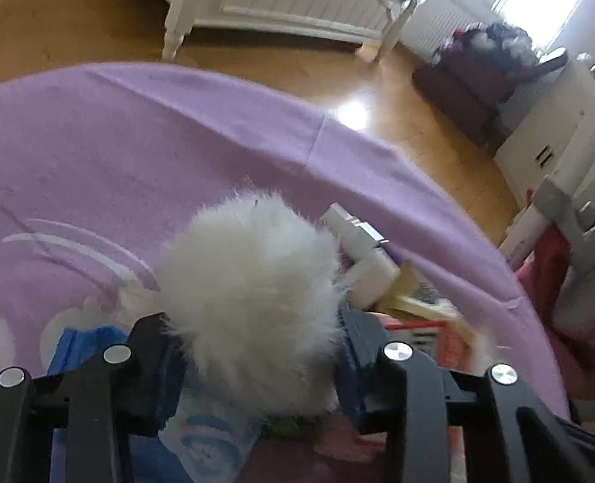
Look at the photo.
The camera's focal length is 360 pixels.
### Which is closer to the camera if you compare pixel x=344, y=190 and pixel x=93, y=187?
Pixel x=93, y=187

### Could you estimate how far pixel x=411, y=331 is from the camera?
About 144 mm

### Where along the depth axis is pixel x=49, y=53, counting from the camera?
About 940 mm

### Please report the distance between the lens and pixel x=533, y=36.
About 2376 mm

